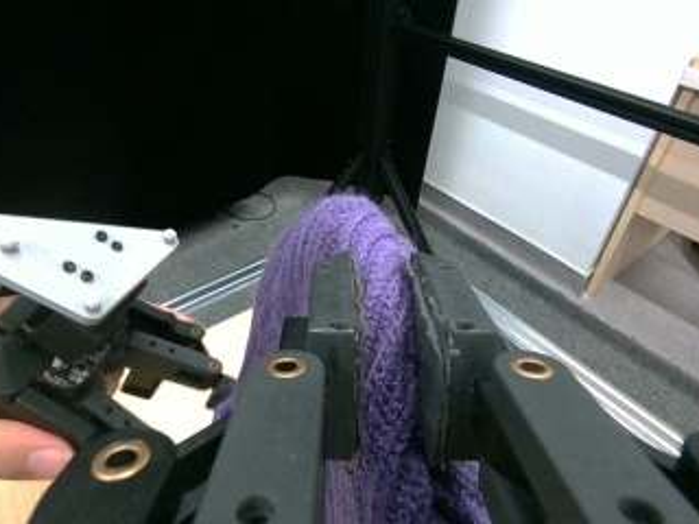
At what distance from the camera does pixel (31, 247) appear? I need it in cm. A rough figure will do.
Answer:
18
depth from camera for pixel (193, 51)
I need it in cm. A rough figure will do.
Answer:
138
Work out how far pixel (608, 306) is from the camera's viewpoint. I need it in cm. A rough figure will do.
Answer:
148
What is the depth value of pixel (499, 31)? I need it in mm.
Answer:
1397
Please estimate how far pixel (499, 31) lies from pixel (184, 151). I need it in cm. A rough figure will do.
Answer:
104
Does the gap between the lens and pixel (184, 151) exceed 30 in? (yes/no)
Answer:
yes
